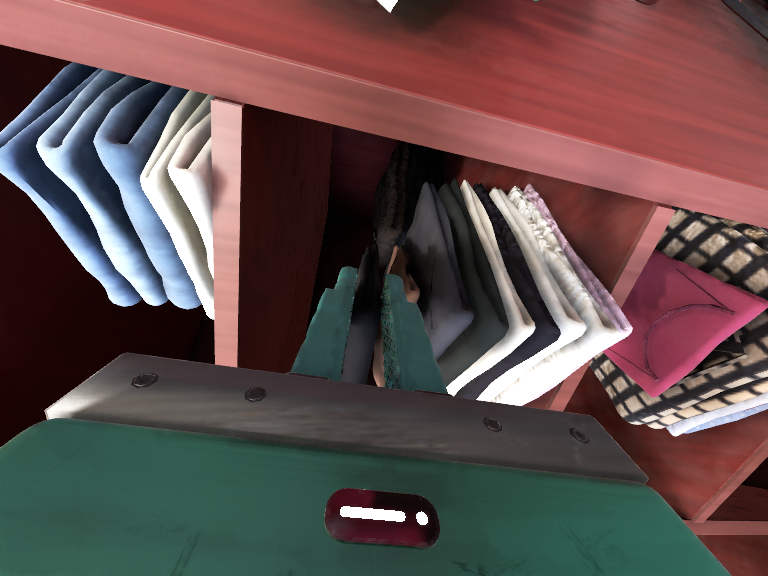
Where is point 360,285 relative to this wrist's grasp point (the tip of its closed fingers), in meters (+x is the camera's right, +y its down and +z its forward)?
(-0.007, -0.001, 0.010)

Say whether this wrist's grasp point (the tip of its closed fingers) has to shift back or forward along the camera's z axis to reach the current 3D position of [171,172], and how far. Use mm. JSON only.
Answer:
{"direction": "back", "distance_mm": 36}

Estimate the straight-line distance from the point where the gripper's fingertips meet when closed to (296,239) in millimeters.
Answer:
317

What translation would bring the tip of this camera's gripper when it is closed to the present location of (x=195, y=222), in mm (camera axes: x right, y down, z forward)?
(-133, -49, 12)

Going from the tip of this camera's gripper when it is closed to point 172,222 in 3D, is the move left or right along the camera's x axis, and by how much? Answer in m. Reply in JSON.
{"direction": "left", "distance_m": 0.132}

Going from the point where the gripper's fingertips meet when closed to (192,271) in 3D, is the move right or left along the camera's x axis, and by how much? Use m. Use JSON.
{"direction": "left", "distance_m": 0.147}

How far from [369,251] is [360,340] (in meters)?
0.145

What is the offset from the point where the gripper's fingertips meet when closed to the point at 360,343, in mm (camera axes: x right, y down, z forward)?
(-4, 36, -26)

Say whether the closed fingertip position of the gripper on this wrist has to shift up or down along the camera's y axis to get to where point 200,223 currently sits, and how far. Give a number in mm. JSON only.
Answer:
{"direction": "up", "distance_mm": 44}

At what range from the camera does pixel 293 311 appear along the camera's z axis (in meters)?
0.585

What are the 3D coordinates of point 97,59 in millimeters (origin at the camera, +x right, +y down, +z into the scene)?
(-164, -131, 166)

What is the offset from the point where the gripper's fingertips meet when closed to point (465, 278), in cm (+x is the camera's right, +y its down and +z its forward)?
(8.5, -0.7, 5.6)

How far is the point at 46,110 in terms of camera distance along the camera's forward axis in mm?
191

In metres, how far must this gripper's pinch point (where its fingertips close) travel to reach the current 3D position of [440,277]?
0.087

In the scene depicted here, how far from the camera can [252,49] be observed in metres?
0.159

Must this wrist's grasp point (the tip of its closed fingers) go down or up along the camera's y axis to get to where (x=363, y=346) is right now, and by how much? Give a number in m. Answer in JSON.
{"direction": "down", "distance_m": 0.038}

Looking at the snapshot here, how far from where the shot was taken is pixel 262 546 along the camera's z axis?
4.1 centimetres

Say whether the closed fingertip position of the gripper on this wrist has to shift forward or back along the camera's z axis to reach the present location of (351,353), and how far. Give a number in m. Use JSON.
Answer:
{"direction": "back", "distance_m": 0.022}
